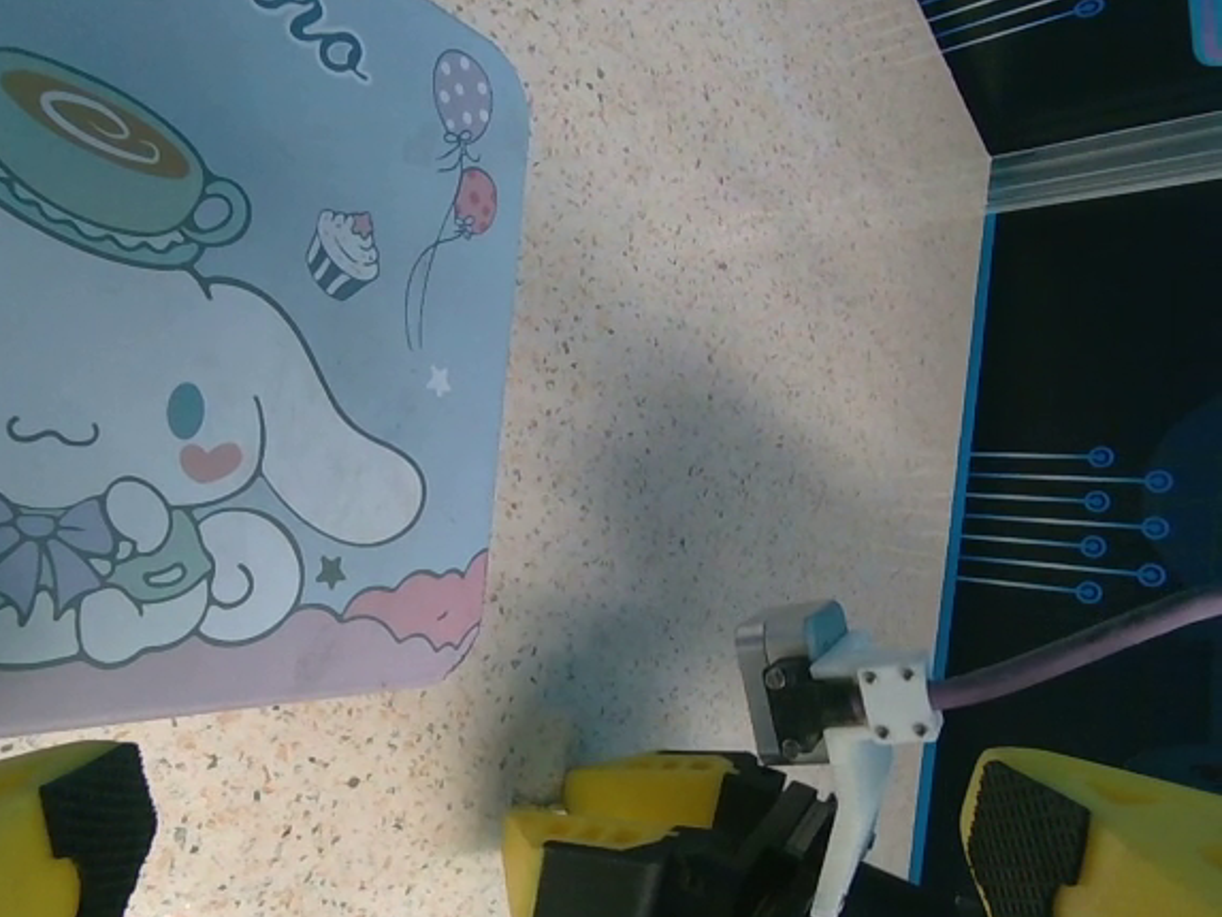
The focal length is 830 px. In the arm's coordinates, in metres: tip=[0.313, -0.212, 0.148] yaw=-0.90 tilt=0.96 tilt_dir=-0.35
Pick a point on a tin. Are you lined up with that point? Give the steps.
Tin: at (180, 335)
Going straight down, the gripper lands at: (253, 687)
Error right in the image ≈ -0.011 m
Error up in the image ≈ 0.055 m
Image right, in the arm's axes = (cos(yaw), sin(yaw)) = (cos(-0.90), sin(-0.90)) = (0.622, -0.783)
Image up, in the arm's axes = (-sin(yaw), cos(yaw)) = (0.783, 0.622)
Move = error right × image right + error up × image up = -0.011 × (0.622, -0.783) + 0.055 × (0.783, 0.622) = (0.036, 0.043) m
Target = tip + move = (0.313, -0.212) + (0.036, 0.043) = (0.349, -0.169) m
Distance to move = √(0.036² + 0.043²) = 0.056 m
Lined up (within 0.02 m)? 0.056 ≥ 0.02, so no
